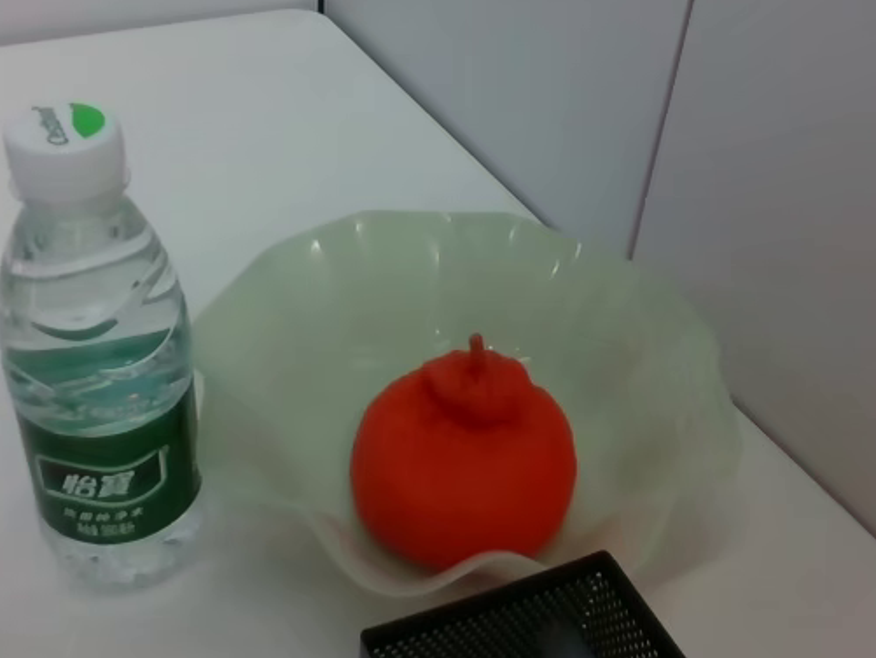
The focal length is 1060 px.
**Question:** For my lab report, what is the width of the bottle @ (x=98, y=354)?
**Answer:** 59 millimetres.

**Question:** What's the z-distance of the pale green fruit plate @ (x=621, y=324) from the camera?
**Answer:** 471 millimetres.

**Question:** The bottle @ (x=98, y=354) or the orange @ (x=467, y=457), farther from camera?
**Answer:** The orange.

